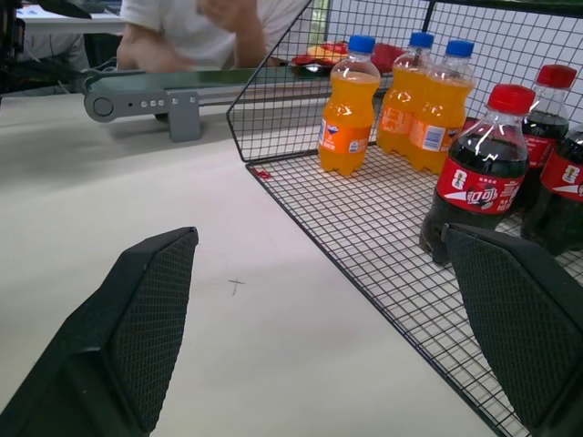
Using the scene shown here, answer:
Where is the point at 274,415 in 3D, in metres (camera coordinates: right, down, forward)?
(-0.007, 0.115, 0.207)

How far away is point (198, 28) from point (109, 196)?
550 mm

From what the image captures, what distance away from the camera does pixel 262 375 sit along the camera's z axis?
228 mm

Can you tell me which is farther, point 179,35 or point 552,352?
point 179,35

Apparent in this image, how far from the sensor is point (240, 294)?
284 mm

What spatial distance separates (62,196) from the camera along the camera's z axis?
1.238ft

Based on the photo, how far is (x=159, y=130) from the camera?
536 mm

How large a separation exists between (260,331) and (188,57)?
737mm

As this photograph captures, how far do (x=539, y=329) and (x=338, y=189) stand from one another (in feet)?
1.23

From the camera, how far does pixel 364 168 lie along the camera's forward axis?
19.20 inches

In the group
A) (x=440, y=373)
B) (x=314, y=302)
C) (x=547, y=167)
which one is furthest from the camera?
(x=547, y=167)

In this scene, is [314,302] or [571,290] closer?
[571,290]

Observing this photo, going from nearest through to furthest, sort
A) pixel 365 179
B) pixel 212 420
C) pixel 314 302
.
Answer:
pixel 212 420 → pixel 314 302 → pixel 365 179

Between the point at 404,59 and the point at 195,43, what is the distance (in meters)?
0.52

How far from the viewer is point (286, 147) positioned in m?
0.51

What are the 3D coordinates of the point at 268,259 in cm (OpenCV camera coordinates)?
(-1.7, 3.7, 32.1)

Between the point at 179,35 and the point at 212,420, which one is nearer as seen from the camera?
the point at 212,420

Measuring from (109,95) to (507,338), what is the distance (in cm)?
48.0

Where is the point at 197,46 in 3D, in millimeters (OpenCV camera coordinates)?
(-203, -387, 800)

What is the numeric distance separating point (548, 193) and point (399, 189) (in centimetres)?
15.6

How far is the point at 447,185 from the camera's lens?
305 millimetres

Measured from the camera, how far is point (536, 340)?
67 mm

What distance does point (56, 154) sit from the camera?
0.45m
